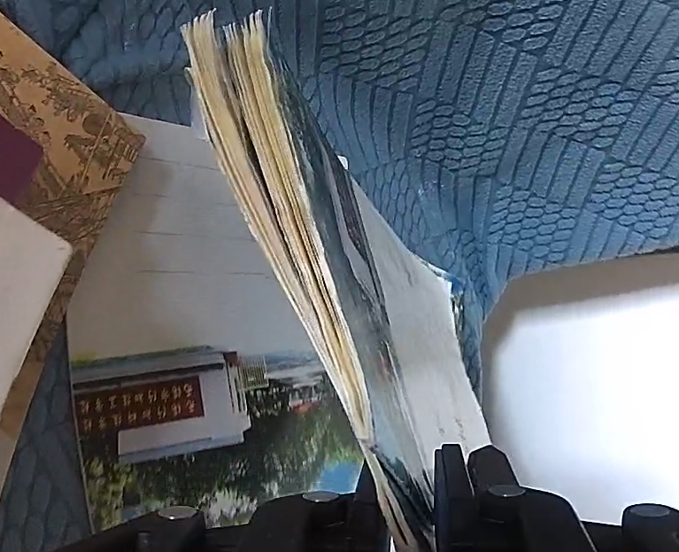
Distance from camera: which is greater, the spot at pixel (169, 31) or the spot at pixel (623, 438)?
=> spot at pixel (623, 438)
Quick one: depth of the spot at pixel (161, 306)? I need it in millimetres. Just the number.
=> 274
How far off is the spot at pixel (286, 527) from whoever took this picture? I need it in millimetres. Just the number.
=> 91
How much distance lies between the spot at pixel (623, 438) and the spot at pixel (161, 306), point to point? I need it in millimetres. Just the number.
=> 404
